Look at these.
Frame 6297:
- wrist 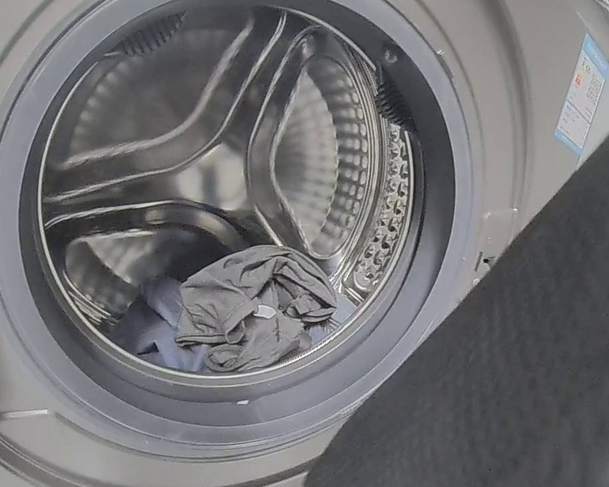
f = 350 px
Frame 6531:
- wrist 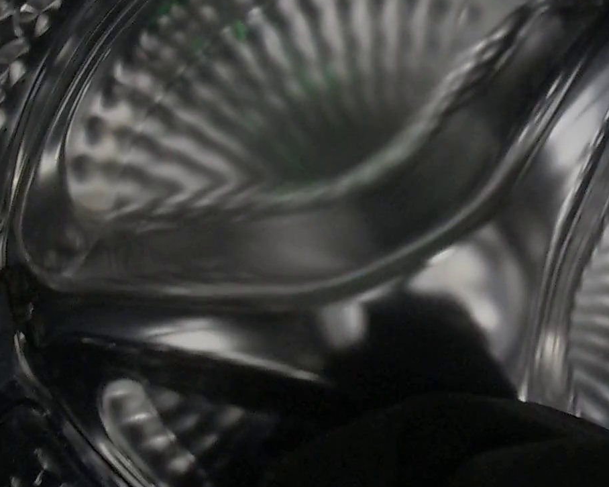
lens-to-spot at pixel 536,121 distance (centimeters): 13.2
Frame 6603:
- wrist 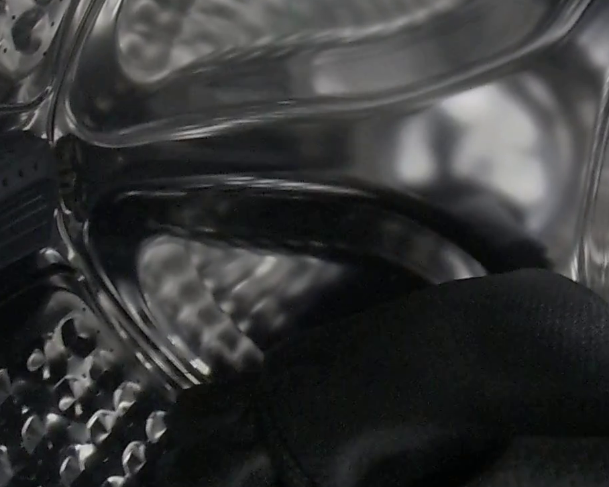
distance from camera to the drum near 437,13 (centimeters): 13.0
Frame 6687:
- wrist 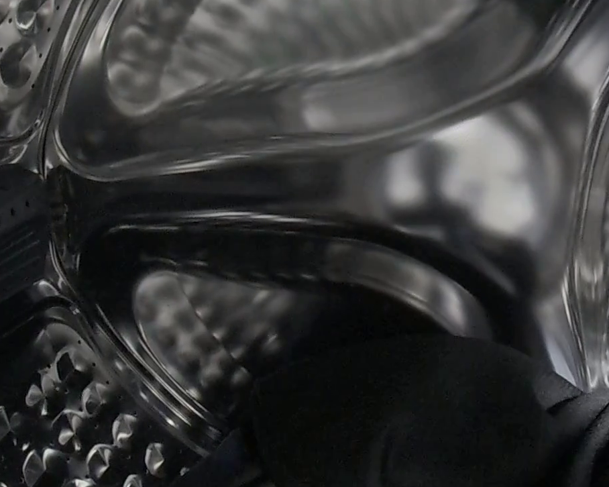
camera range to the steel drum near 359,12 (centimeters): 14.4
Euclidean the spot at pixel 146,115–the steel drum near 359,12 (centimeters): 12.0
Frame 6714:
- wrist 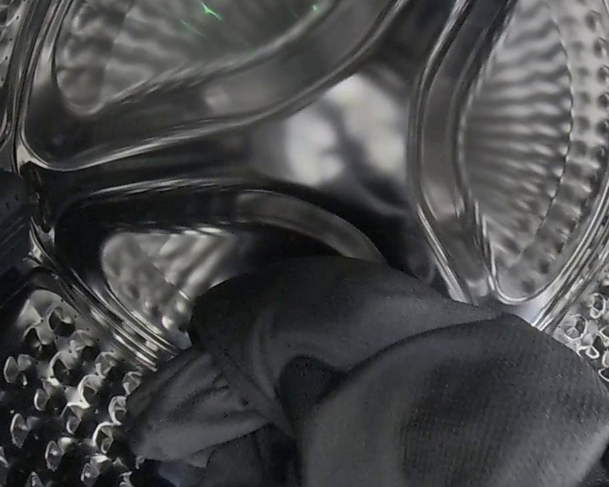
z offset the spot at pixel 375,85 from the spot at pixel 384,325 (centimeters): 9.9
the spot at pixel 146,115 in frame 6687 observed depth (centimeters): 19.4
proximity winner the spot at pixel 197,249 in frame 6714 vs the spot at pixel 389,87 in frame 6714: spot at pixel 389,87 in frame 6714
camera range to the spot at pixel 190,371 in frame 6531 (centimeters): 17.2
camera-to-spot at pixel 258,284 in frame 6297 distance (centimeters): 40.4
